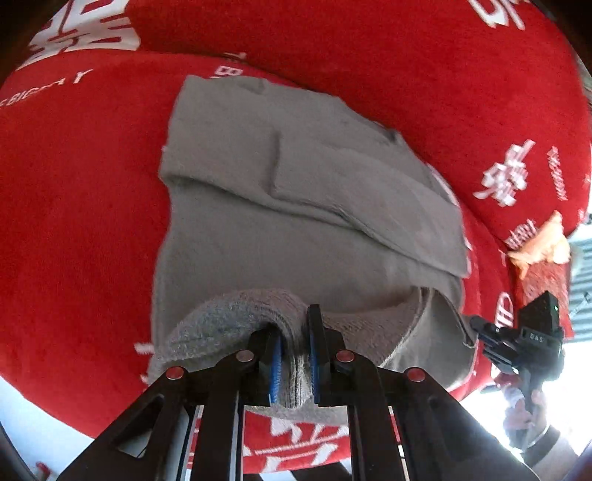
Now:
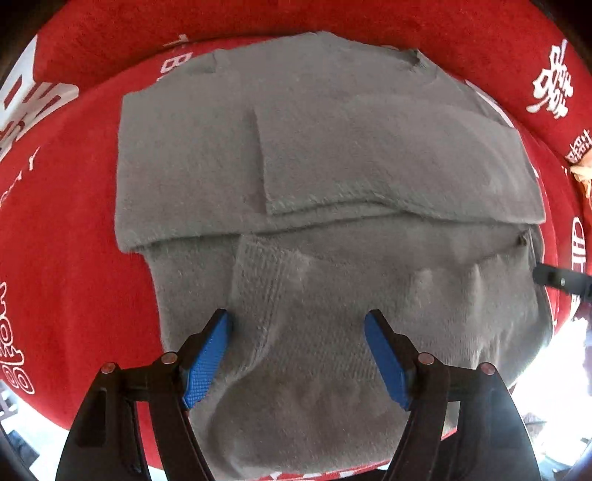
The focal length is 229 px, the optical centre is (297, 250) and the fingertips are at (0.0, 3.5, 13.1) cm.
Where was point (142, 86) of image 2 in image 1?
[200, 75]
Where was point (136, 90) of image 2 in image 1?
[196, 75]
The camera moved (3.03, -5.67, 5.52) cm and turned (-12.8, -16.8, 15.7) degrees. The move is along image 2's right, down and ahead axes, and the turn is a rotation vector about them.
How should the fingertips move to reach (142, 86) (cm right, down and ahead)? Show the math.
Match in image 1: (200, 75)
Lens distortion: too large to triangulate
Depth by eye ~ 14.0 cm
Right of the camera ~ -15.2 cm
Down from the camera ~ -16.1 cm
From the fingertips = (right, down, depth) - fingertips = (-15.2, -16.1, 14.0) - (0.0, 3.5, 13.1) = (-15.2, -19.6, 0.9) cm
Between the fingers? no
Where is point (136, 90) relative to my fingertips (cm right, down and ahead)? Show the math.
Match in image 1: (196, 75)
Lens distortion: too large to triangulate
Depth by eye ~ 14.0 cm
Right of the camera ~ -16.0 cm
Down from the camera ~ -15.9 cm
From the fingertips = (right, down, depth) - fingertips = (-16.0, -15.9, 14.0) - (0.0, 3.5, 13.1) = (-16.0, -19.4, 0.9) cm
Between the fingers? no
